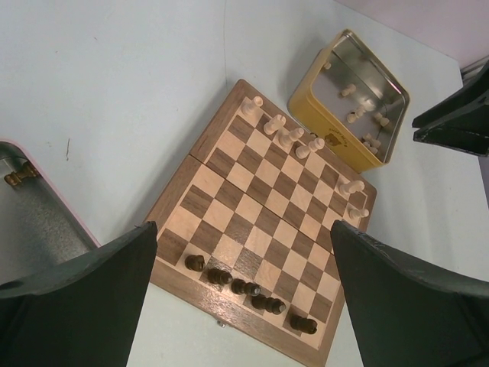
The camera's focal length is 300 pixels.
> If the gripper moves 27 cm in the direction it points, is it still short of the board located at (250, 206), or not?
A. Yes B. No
B.
